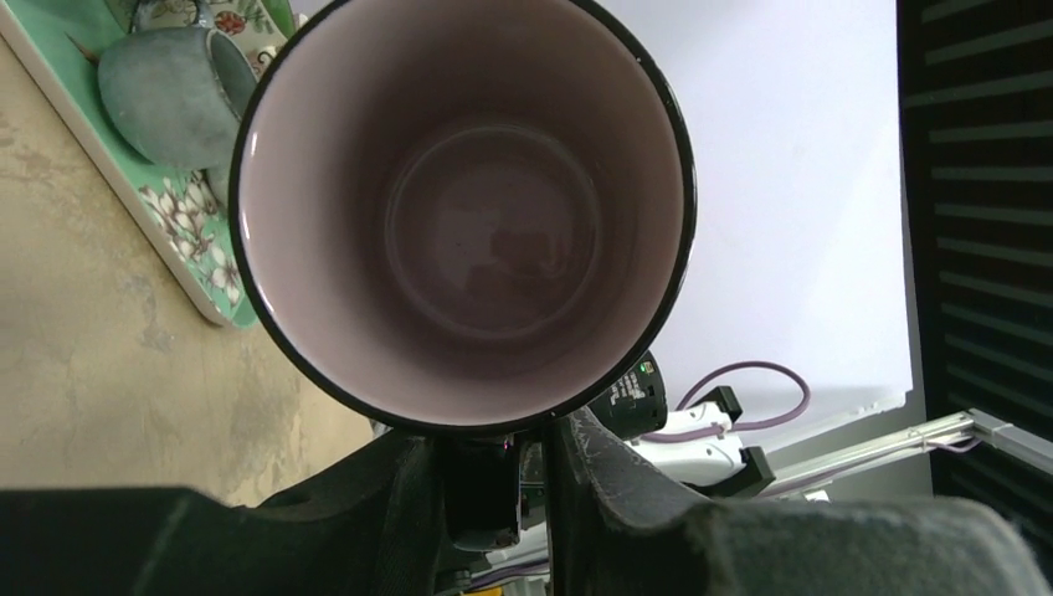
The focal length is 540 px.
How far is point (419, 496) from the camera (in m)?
0.090
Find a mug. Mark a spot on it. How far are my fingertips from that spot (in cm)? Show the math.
Where the fingertips would meet: pixel (506, 393), depth ≈ 14.8 cm
Mug: pixel (462, 174), depth ≈ 15.5 cm
Forward = object depth - fingertip depth = 15.5 - 14.8 = 0.7 cm
Right of the fingertips ≈ -1.3 cm
Down from the fingertips ≈ -6.2 cm
Distance = √(forward² + right² + down²) = √(0.7² + (-1.3)² + (-6.2)²) = 6.4 cm
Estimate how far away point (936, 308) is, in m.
2.387
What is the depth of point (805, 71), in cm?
79.1
